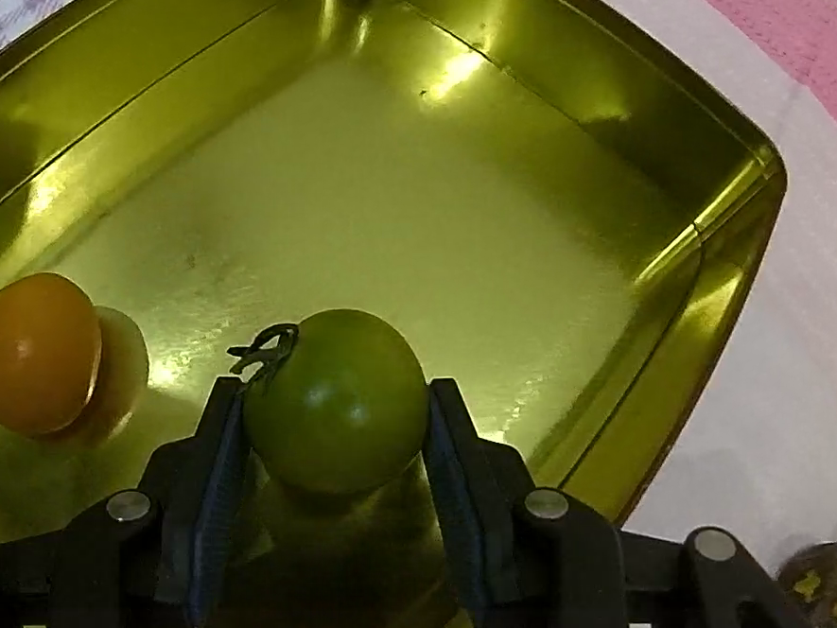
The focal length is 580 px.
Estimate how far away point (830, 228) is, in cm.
17.0
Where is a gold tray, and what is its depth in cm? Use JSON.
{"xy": [339, 99], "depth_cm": 18.4}
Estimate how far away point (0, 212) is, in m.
0.161
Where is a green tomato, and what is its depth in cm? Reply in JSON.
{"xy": [334, 407], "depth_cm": 9.9}
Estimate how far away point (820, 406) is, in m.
0.139
